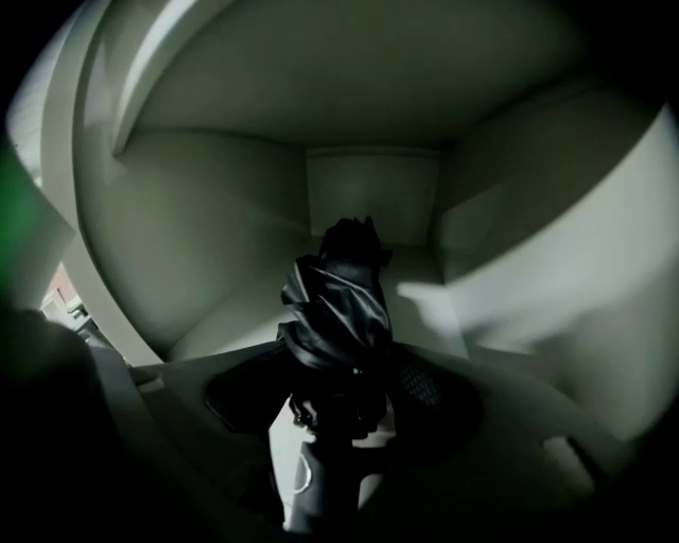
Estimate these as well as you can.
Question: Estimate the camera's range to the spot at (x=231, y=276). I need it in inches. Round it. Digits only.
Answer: 8

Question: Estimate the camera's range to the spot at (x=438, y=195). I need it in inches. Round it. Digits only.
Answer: 10

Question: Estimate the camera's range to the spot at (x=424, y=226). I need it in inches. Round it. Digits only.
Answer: 13

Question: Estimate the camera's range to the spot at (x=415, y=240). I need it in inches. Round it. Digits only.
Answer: 13

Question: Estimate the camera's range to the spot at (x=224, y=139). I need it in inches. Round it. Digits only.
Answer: 6

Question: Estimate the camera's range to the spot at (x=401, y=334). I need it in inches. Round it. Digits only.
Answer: 6

